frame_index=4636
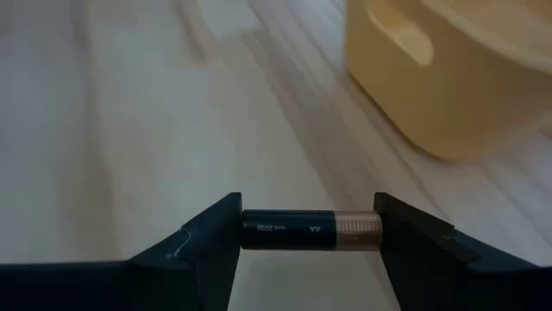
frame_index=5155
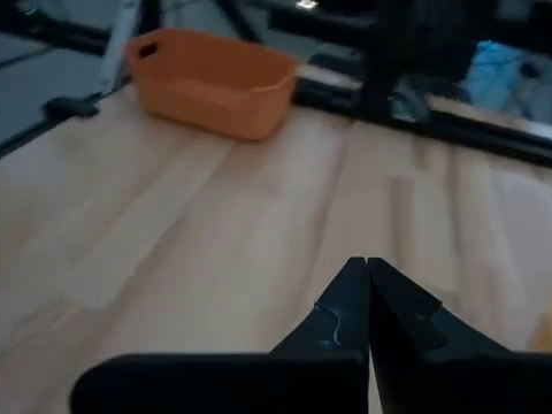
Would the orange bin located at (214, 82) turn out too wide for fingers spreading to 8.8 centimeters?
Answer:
yes
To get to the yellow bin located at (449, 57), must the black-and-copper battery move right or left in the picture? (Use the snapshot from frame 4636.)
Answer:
right
